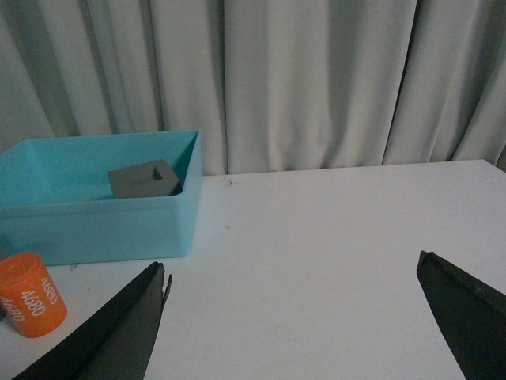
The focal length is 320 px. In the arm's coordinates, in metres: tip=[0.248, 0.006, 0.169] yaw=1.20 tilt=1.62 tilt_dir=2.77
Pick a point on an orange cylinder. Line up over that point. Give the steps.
Orange cylinder: at (32, 302)
Spot straight below the gripper: below the picture
Gap right in the picture ≈ -0.233 m
Gap up in the picture ≈ 0.147 m
Picture right, in the arm's axes = (cos(yaw), sin(yaw)) = (cos(1.20), sin(1.20)) = (0.362, 0.932)
Picture up, in the arm's axes = (-sin(yaw), cos(yaw)) = (-0.932, 0.362)
Move = gap right × picture right + gap up × picture up = -0.233 × (0.362, 0.932) + 0.147 × (-0.932, 0.362) = (-0.221, -0.164) m
Target = tip + move = (0.248, 0.006) + (-0.221, -0.164) = (0.027, -0.158) m
Length of the move = √((-0.221)² + (-0.164)²) = 0.275 m
Lined up before the move (within 0.02 m)? 0.275 ≥ 0.02, so no
